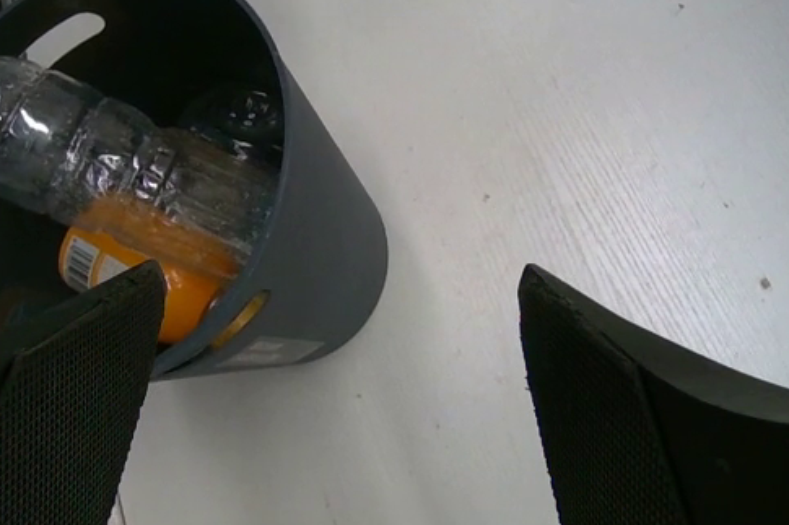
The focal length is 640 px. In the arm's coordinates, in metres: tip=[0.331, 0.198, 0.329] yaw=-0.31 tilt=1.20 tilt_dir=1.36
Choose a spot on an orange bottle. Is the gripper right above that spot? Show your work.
Orange bottle: at (186, 301)
Where the gripper would land: (464, 361)
Offset right in the image ~ -0.128 m
Offset up in the image ~ 0.022 m
Image right, in the arm's axes = (cos(yaw), sin(yaw)) = (cos(-0.31), sin(-0.31)) = (0.952, -0.305)
Image up, in the arm's axes = (-sin(yaw), cos(yaw)) = (0.305, 0.952)
Move = offset right * image right + offset up * image up = -0.128 * (0.952, -0.305) + 0.022 * (0.305, 0.952) = (-0.115, 0.060) m
New position = tip + move = (0.331, 0.198) + (-0.115, 0.060) = (0.216, 0.258) m
Length of the move = sqrt((-0.115)**2 + 0.060**2) = 0.130 m
Lined up (within 0.02 m)? 0.130 >= 0.02, so no
